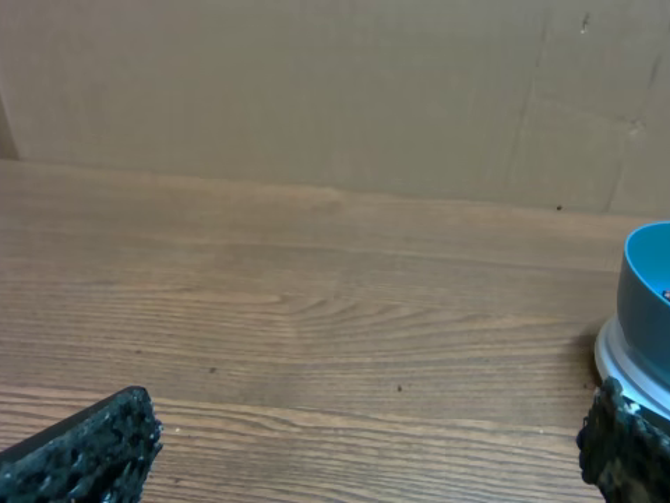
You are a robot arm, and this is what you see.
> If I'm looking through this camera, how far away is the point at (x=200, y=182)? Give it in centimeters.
61.3 cm.
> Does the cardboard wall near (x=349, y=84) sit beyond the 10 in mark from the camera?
Yes.
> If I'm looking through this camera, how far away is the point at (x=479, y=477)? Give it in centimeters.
25.6 cm.
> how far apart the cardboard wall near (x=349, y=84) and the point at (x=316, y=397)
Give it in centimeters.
38.7 cm.
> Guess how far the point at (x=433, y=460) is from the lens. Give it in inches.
10.5 in.
